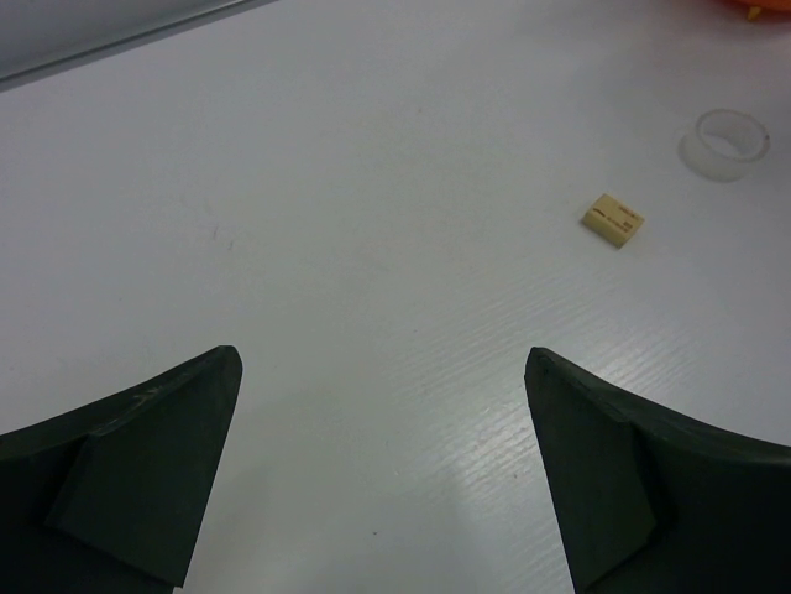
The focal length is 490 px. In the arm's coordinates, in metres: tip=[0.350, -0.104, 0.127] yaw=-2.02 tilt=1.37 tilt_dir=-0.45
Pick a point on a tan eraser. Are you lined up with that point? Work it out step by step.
Tan eraser: at (611, 219)
Going straight down, the gripper lands at: (394, 445)
Error right in the image ≈ 0.141 m
Error up in the image ≈ 0.138 m
Image right, in the arm's axes = (cos(yaw), sin(yaw)) = (cos(-2.02), sin(-2.02)) = (-0.434, -0.901)
Image up, in the arm's axes = (-sin(yaw), cos(yaw)) = (0.901, -0.434)
Move = error right × image right + error up × image up = 0.141 × (-0.434, -0.901) + 0.138 × (0.901, -0.434) = (0.063, -0.187) m
Goal = tip + move = (0.350, -0.104) + (0.063, -0.187) = (0.413, -0.291) m
Distance to move = √(0.063² + (-0.187)²) = 0.197 m
Lined up (within 0.02 m)? 0.197 ≥ 0.02, so no
